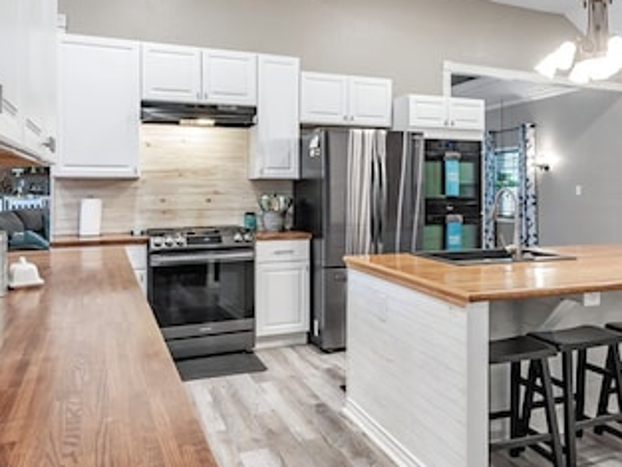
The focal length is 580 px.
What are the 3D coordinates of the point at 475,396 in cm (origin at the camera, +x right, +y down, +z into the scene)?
(64, 61, 221)

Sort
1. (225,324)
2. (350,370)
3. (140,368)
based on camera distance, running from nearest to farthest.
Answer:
(140,368)
(350,370)
(225,324)

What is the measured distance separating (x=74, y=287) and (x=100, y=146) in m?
2.23

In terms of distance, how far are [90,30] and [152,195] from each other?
52.5 inches

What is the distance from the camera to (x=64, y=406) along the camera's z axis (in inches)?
44.2

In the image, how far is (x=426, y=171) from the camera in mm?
4891

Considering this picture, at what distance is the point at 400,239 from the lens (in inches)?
185

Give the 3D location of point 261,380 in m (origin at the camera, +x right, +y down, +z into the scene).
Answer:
(-0.30, 0.95, 3.93)

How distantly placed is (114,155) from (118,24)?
106cm

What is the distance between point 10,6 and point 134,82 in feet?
10.4

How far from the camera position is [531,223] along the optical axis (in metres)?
8.21

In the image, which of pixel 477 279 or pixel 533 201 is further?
pixel 533 201

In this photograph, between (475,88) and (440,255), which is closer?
(440,255)

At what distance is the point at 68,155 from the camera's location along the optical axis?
4.27 metres

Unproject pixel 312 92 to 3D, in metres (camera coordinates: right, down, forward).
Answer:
(0.03, -1.19, 4.80)

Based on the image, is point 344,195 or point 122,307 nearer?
point 122,307

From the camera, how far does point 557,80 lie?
5.73m

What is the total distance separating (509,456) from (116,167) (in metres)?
3.26

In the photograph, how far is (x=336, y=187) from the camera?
4.44 m

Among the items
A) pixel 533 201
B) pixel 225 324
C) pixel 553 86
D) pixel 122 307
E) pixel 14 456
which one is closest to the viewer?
pixel 14 456

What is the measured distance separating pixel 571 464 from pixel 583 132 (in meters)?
5.81

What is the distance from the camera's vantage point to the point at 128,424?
103cm

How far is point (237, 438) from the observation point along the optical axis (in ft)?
10.0
